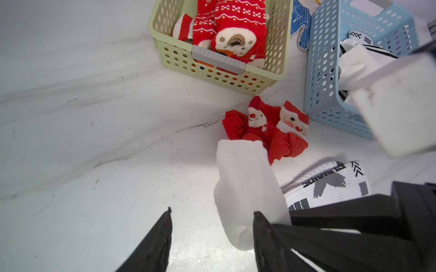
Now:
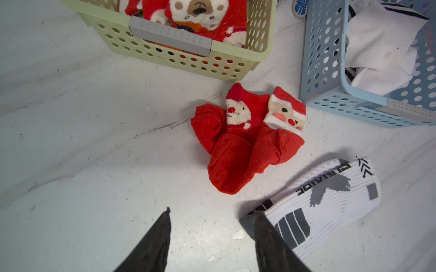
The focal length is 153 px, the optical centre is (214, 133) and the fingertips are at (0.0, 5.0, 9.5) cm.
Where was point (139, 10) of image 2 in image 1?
[189, 39]
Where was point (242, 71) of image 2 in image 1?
[262, 87]
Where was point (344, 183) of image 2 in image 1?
[340, 180]
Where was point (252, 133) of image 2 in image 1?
[268, 135]
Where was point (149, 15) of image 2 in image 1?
[197, 43]
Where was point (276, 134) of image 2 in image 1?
[286, 135]
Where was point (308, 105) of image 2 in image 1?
[310, 118]
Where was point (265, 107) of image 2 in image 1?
[277, 115]
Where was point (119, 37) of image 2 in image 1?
[175, 57]
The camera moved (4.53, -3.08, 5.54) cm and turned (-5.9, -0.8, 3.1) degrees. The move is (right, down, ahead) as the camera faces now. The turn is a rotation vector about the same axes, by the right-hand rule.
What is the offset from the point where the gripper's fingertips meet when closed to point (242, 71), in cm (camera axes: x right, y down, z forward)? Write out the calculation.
In image 1: (262, 87)
Lens distortion: small
Without the rotation = (262, 87) rotated by (5.9, 0.8, -3.1) degrees = (263, 66)
Shift in x = 263 − 242 = 21 px
Pixels from centre = 263 − 214 = 49 px
Depth = (focal length × move right − pixels from centre × move ahead) / shift = (153 × 4.53 − 49 × 5.54) / 21 = (693.09 − 271.46) / 21 = 421.63 / 21 = 20.1 cm
Right of the camera ≈ 3.7 cm
Down from the camera ≈ -7.6 cm
From the fingertips = (right, down, depth) − fingertips = (3.7, -7.6, 20.1) − (0.0, 5.0, 9.5) = (3.7, -12.6, 10.6) cm
Between the fingers? no
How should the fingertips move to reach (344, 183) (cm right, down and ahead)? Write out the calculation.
In image 1: (340, 180)
Lens distortion: small
Without the rotation = (340, 180) rotated by (5.9, 0.8, -3.1) degrees = (343, 157)
Shift in y = 157 − 183 = -26 px
Pixels from centre = 157 − 133 = 24 px
Depth = (focal length × move down − pixels from centre × move ahead) / shift = (153 × (-3.08) − 24 × 5.54) / (-26) = (-471.24 − 132.96) / (-26) = -604.2 / (-26) = 23.2 cm
Right of the camera ≈ 19.7 cm
Down from the camera ≈ 7.0 cm
From the fingertips = (right, down, depth) − fingertips = (19.7, 7.0, 23.2) − (0.0, 5.0, 9.5) = (19.7, 2.0, 13.7) cm
Between the fingers? no
